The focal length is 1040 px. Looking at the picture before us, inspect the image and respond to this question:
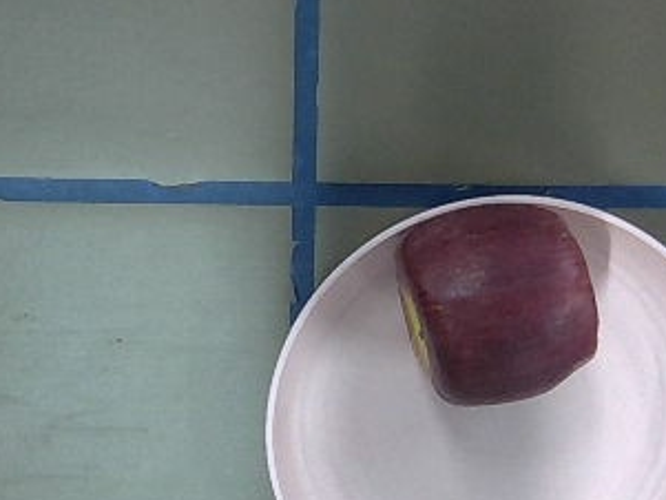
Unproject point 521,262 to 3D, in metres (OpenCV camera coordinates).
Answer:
(0.066, 0.004, 0.363)

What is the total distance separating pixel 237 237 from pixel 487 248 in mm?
117

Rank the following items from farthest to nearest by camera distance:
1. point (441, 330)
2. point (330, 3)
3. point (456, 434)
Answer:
point (456, 434), point (330, 3), point (441, 330)

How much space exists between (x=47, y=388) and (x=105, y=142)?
110 mm

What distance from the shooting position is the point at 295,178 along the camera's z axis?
43.0cm

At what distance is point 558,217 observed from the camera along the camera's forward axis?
384 mm

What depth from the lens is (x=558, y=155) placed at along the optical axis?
1.410 feet

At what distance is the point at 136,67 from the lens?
0.421m

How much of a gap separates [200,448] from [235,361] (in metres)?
0.043

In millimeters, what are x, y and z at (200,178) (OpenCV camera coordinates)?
(-55, -30, 430)

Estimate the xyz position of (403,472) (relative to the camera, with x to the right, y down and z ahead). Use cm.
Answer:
(3.1, 9.7, 45.0)

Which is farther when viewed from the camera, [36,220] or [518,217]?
[36,220]

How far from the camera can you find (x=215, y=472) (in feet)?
1.488

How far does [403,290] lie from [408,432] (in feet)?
0.274

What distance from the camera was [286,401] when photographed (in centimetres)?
42.7

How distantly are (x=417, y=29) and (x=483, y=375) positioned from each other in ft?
0.474

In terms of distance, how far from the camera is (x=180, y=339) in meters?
0.442

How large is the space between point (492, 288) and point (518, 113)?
0.098m

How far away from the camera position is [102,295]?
0.438 m

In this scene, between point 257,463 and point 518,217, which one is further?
point 257,463

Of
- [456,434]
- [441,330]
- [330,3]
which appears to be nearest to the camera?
[441,330]

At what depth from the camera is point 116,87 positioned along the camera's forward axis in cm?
42.2
